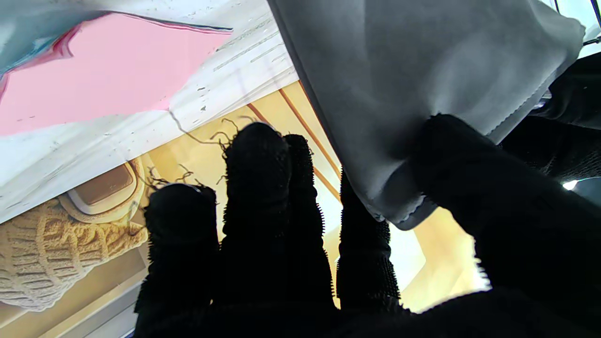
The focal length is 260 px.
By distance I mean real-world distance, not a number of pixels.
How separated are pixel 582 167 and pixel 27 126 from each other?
1.275 ft

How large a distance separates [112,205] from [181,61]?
1.140 ft

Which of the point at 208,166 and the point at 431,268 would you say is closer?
the point at 208,166

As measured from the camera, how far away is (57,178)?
35.4 centimetres

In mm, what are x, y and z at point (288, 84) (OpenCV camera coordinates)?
(-24, -199, 607)

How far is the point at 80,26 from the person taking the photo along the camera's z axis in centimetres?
13.4

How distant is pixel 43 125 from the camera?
21.3cm

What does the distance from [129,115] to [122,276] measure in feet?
0.97

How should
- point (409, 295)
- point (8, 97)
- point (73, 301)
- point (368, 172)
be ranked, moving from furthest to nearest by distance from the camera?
point (409, 295) > point (73, 301) > point (8, 97) > point (368, 172)

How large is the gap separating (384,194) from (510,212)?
4.3cm

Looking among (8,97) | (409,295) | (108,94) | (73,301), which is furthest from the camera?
(409,295)

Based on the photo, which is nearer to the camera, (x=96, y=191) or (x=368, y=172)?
(x=368, y=172)

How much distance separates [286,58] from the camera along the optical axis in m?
0.41

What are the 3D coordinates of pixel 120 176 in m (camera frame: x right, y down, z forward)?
(-0.329, 0.013, 0.470)

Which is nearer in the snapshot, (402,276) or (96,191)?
(96,191)

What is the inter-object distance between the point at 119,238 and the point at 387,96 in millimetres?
511

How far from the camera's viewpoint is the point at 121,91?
23.4 centimetres

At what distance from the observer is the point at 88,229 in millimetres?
435

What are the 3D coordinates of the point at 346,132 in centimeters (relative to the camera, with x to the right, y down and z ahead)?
(1.7, -1.3, 9.1)

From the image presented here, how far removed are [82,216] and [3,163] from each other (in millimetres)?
235

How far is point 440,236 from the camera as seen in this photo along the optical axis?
0.68 m

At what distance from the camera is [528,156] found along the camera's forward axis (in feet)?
0.51

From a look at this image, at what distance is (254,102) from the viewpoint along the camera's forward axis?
59.4cm
